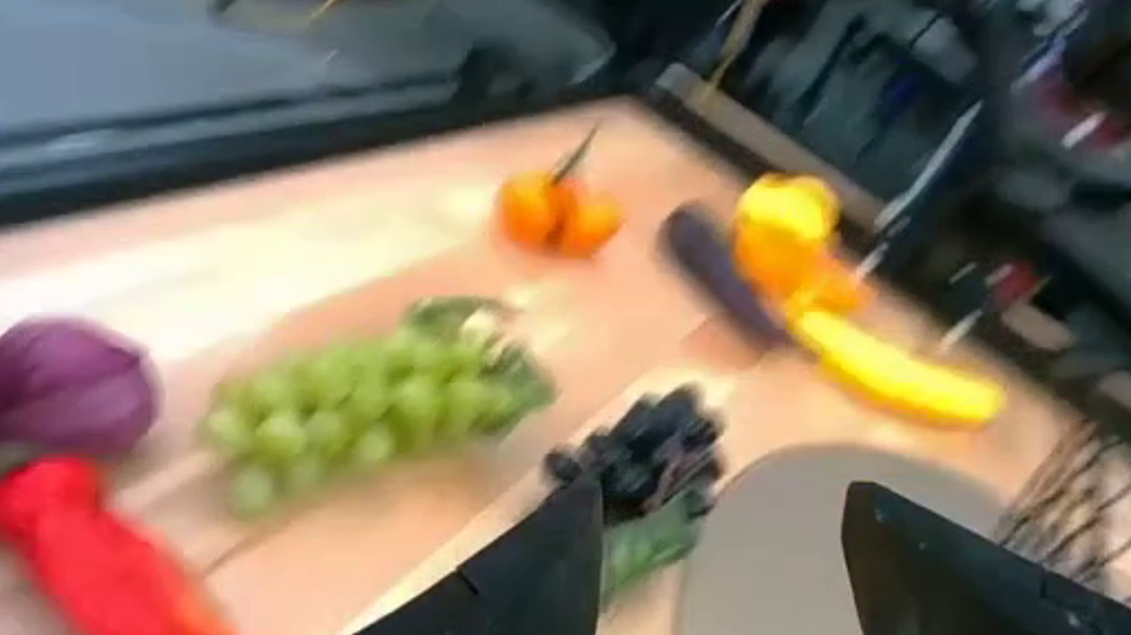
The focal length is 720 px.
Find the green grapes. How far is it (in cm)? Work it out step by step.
Location: (357, 403)
Opposite edges: (219, 460), (525, 343)
Size in the image = sqrt((525 - 219)**2 + (460 - 343)**2) = 328 px
Real size ~ 13.0 cm
Depth = focal length * real size / size in the image = 720 * 13.0 / 328 = 28.5 cm
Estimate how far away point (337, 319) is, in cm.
37.1
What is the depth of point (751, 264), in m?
0.582
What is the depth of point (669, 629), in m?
0.319
